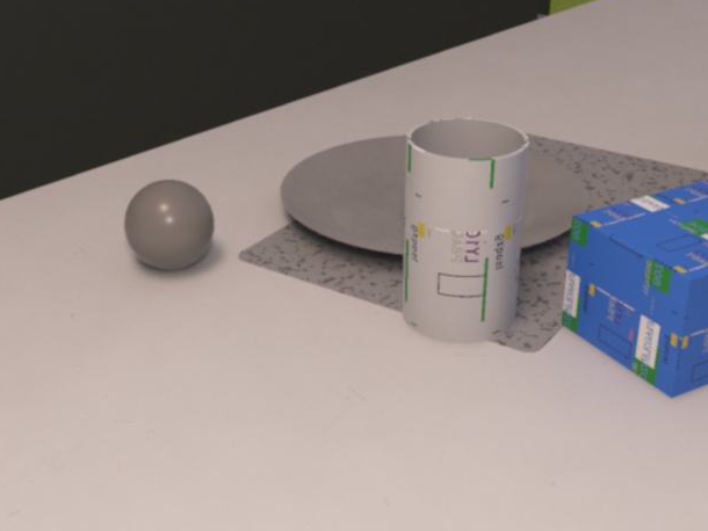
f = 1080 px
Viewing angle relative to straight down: 63°
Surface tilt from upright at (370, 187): 90°
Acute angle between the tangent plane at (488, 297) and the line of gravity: 0°
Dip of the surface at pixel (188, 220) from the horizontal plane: 65°
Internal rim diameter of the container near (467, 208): 61 millimetres
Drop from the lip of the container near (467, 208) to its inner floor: 103 millimetres
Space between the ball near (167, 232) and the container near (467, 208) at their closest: 128 millimetres
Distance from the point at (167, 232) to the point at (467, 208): 192 millimetres
